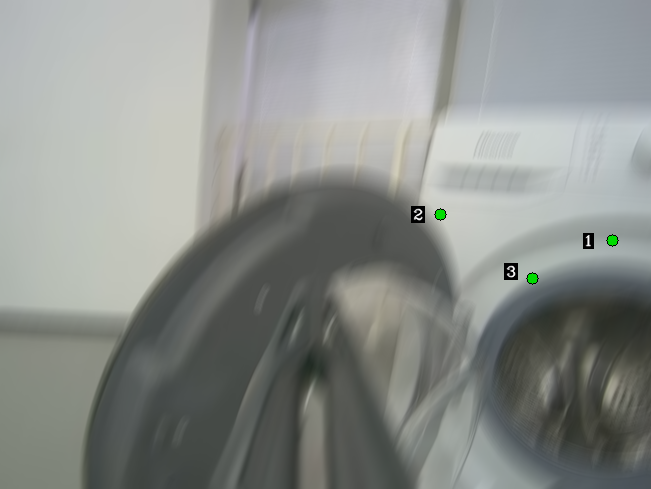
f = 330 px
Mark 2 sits 54.2 centimeters from the camera.
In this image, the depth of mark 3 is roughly 48.8 centimeters.
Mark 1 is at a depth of 43.6 centimeters.
